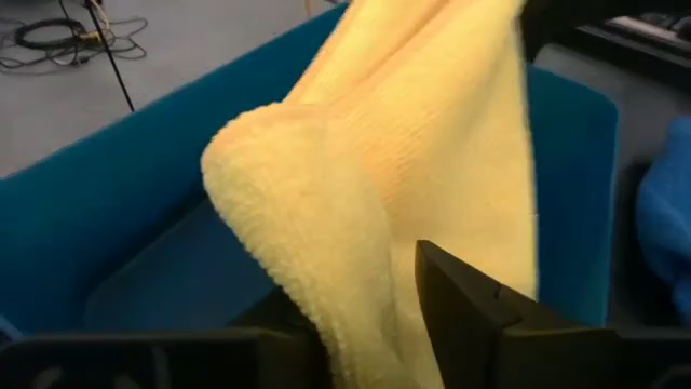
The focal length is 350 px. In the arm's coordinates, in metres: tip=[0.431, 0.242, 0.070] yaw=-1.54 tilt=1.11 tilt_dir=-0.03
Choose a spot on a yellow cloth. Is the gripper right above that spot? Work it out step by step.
Yellow cloth: pixel (368, 166)
Spot straight below the gripper: (380, 259)
Gap right in the picture ≈ -0.008 m
Gap up in the picture ≈ 0.015 m
Picture right, in the arm's axes = (cos(yaw), sin(yaw)) = (cos(-1.54), sin(-1.54)) = (0.031, -1.000)
Picture up, in the arm's axes = (-sin(yaw), cos(yaw)) = (1.000, 0.031)
Move = gap right · picture right + gap up · picture up = -0.008 · (0.031, -1.000) + 0.015 · (1.000, 0.031) = (0.015, 0.008) m
New position = tip + move = (0.431, 0.242) + (0.015, 0.008) = (0.446, 0.250) m
Length of the move = √(0.015² + 0.008²) = 0.017 m
Lined up (within 0.02 m)? 0.017 < 0.02, so yes
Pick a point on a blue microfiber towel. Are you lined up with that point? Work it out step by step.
Blue microfiber towel: pixel (663, 204)
Spot straight below the gripper: (380, 259)
Gap right in the picture ≈ 0.198 m
Gap up in the picture ≈ 0.088 m
Picture right, in the arm's axes = (cos(yaw), sin(yaw)) = (cos(-1.54), sin(-1.54)) = (0.031, -1.000)
Picture up, in the arm's axes = (-sin(yaw), cos(yaw)) = (1.000, 0.031)
Move = gap right · picture right + gap up · picture up = 0.198 · (0.031, -1.000) + 0.088 · (1.000, 0.031) = (0.094, -0.195) m
New position = tip + move = (0.431, 0.242) + (0.094, -0.195) = (0.525, 0.047) m
Length of the move = √(0.094² + (-0.195)²) = 0.216 m
Lined up (within 0.02 m)? 0.216 ≥ 0.02, so no
